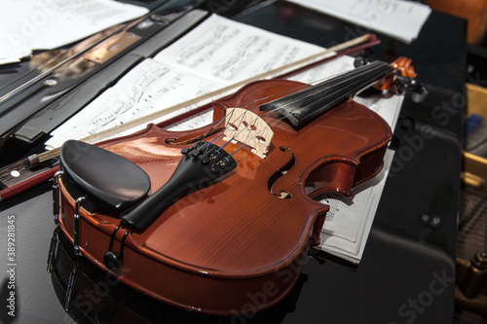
45 inches: is the sheet music at [202, 77] farther than that from the camera? nope
What's the depth of the black chin rest at [104, 173] in this frame? 21.4 inches
What's the distance to the violin bridge at [247, 130] from the camera position? 24.8 inches
Depth estimate for the metal clip at [77, 225], please. 21.5 inches
